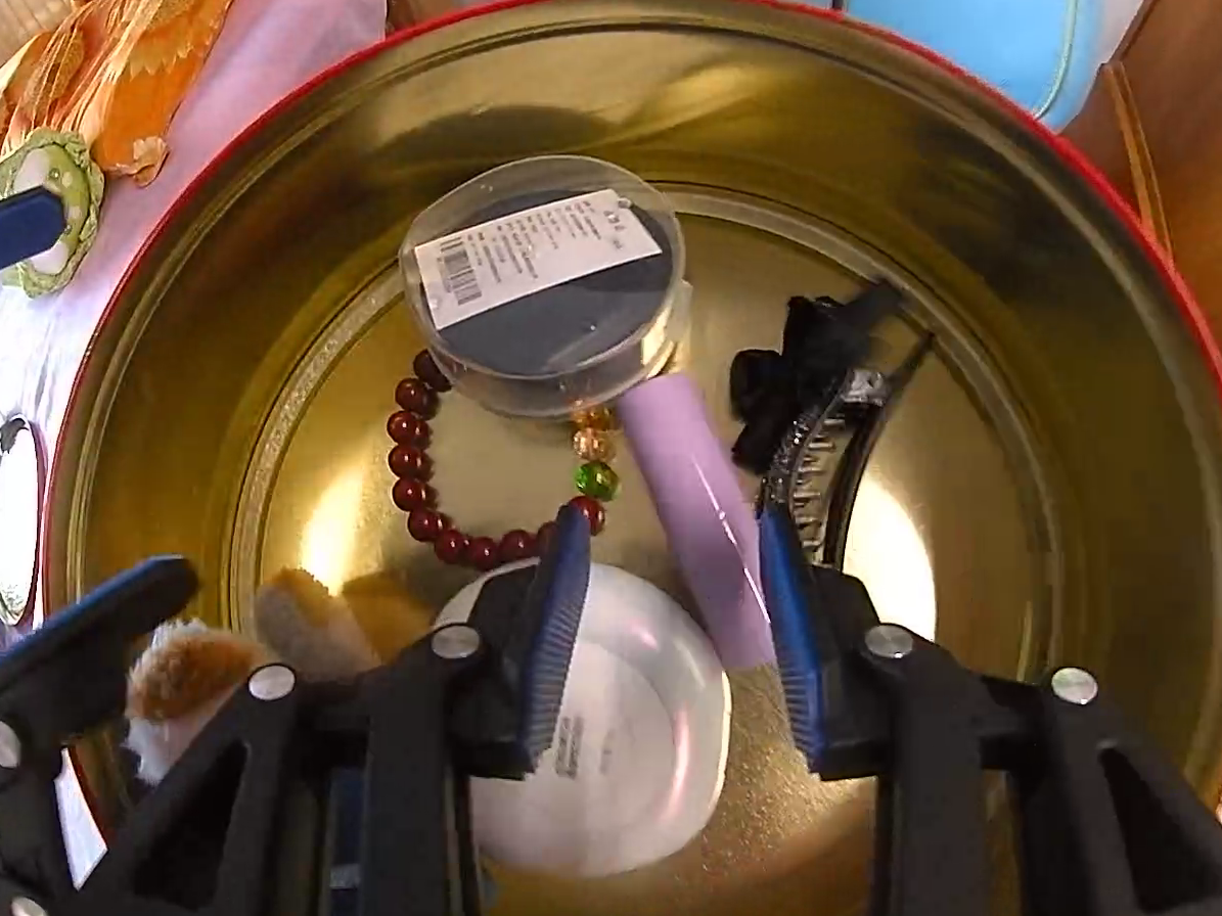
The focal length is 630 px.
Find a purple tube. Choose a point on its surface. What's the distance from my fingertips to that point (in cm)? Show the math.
Where the fingertips would meet: at (685, 538), depth ~ 12.9 cm
Purple tube: at (710, 522), depth ~ 14.3 cm
Forward = object depth - fingertip depth = 14.3 - 12.9 = 1.4 cm
Right of the fingertips ~ 0.6 cm
Down from the fingertips ~ 0.0 cm
Distance = sqrt(forward**2 + right**2 + down**2) = sqrt(1.4**2 + 0.6**2 + 0.0**2) = 1.5 cm
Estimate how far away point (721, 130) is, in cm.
16.3
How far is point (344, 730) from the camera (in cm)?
6.2
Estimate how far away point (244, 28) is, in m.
0.593
